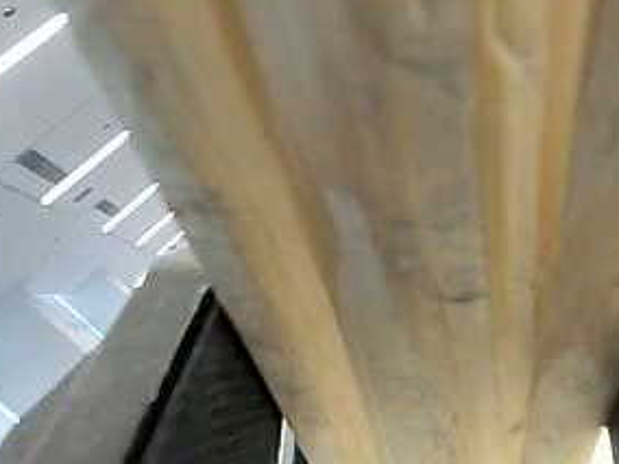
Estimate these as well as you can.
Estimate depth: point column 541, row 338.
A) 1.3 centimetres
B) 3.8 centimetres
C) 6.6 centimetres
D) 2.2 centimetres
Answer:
C)
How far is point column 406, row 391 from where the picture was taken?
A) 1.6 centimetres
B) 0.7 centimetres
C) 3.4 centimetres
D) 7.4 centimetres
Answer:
D)
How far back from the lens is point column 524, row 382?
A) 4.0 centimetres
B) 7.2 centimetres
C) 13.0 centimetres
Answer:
B)
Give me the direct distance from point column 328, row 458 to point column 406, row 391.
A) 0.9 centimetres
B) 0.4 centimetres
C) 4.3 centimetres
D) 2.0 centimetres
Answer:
D)
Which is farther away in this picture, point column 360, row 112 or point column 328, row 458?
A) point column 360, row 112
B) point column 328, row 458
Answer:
B)
